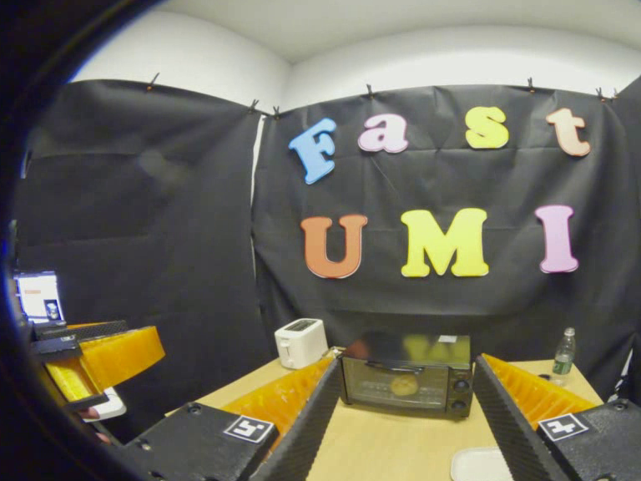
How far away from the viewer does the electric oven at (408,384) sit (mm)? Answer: Estimated at 540 mm.
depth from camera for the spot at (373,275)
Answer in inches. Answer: Depth: 43.7 in.
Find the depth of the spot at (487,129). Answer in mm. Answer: Roughly 921 mm.
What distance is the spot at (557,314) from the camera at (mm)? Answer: I'd say 697 mm.
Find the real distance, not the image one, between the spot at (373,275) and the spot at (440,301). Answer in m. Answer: It comes to 0.306 m.
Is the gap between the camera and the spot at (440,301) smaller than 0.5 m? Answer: No
